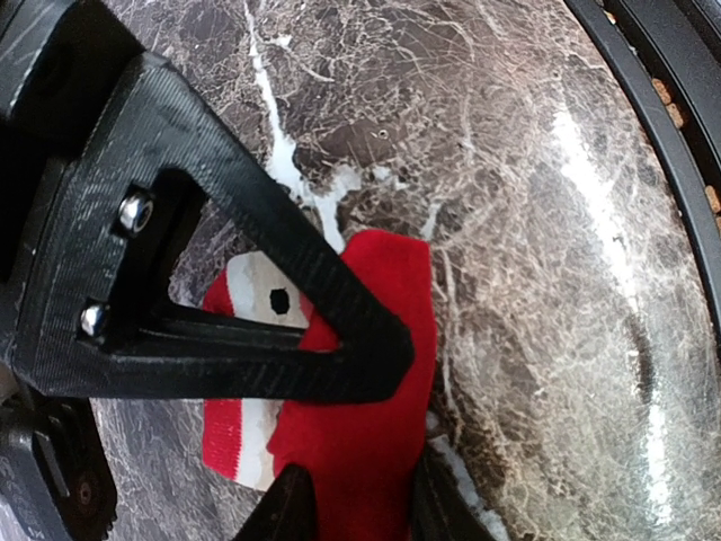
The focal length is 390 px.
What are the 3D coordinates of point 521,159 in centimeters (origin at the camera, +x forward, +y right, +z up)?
(9.7, 4.7, 3.1)

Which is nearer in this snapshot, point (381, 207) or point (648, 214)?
point (648, 214)

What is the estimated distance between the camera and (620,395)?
7.9 cm

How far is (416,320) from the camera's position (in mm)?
94

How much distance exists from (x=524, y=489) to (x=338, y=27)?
16.6 centimetres

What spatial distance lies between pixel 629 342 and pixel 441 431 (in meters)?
0.06

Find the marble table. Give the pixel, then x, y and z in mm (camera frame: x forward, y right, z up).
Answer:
(541, 225), at (93, 50, 12)

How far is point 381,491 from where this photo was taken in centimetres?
8.2

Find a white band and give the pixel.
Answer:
[257,433]

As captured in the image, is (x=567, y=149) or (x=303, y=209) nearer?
(x=567, y=149)

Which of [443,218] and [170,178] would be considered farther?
[443,218]

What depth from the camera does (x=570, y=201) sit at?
9.0cm

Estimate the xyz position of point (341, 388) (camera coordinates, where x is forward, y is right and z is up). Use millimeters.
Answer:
(79, -2, -24)

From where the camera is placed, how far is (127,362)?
61 millimetres

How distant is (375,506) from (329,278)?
0.185 feet

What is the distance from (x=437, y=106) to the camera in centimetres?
10.9

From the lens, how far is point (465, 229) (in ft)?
0.33

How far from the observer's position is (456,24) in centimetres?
10.8

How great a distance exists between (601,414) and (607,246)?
4.4 cm
